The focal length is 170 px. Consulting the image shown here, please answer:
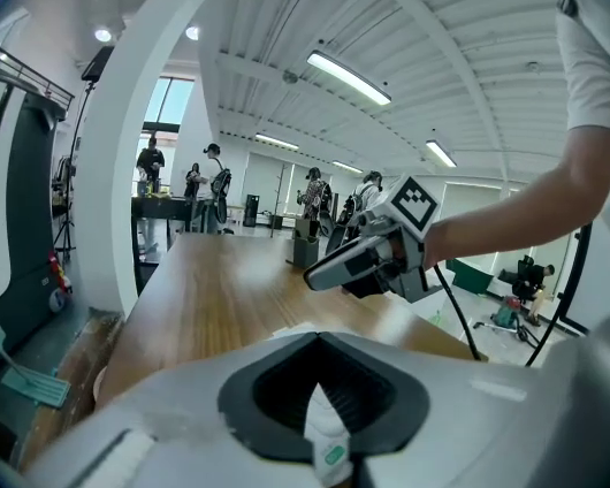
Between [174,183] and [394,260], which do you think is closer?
[394,260]

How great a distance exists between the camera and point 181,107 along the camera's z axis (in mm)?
3992

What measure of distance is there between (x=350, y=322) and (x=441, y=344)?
0.657 ft

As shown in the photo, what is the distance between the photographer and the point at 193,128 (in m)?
4.162

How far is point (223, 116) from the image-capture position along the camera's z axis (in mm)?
3442

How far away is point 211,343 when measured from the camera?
0.218 meters

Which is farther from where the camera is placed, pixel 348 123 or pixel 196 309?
pixel 348 123

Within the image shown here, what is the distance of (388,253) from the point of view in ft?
0.611

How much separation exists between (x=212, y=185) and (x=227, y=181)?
25.5 cm

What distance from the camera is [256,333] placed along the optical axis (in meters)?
0.263

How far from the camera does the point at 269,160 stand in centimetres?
506.3

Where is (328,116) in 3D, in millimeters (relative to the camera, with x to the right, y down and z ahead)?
(457, -2544, 2992)

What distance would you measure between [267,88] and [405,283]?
11.672ft

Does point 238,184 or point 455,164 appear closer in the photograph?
point 455,164

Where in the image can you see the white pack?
(322, 421)

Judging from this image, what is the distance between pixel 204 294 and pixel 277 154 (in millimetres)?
5591

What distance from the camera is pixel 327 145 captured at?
4.370m

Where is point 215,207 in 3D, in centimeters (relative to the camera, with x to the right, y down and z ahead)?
(-138.3, -55.9, 250.7)
